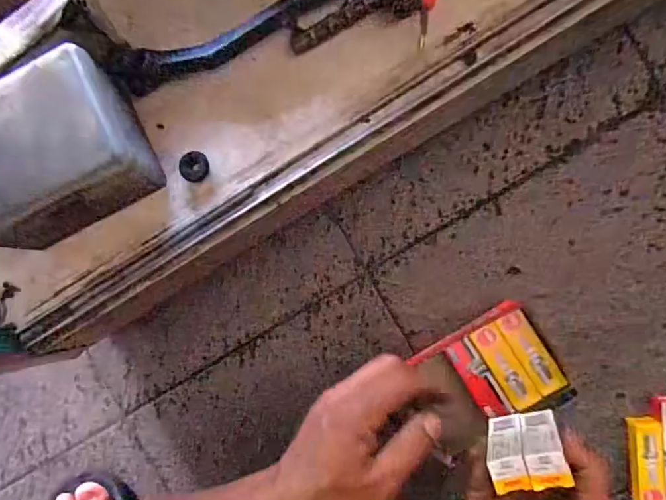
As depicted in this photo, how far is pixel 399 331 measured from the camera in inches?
18.69

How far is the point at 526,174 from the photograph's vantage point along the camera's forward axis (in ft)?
1.55

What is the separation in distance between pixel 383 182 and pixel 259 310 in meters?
0.17

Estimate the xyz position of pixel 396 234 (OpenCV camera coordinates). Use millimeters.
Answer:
(60, -12, 480)

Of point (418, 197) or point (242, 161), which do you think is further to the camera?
point (418, 197)

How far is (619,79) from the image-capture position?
0.47 metres

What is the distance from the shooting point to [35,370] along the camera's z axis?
1.653 ft

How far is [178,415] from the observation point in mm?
494

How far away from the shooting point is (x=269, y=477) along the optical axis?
0.31 m

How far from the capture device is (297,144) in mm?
351

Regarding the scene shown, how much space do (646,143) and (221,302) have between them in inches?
16.50

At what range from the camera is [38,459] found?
50.4 cm

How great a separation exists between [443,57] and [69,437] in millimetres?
510

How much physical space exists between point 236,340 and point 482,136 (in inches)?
12.09

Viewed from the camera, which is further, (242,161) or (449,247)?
(449,247)

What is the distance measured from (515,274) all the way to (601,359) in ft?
0.36

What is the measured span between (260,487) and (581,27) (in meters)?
0.46

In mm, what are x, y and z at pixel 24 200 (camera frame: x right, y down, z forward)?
(-192, -29, 301)

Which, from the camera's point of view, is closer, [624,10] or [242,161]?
[242,161]

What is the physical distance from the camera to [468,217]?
47.5cm

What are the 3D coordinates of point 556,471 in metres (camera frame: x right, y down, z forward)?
(0.131, 0.131, 0.281)

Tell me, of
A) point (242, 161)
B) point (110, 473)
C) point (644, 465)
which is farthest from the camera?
point (110, 473)

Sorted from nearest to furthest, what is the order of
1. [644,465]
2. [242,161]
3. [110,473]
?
[242,161], [644,465], [110,473]
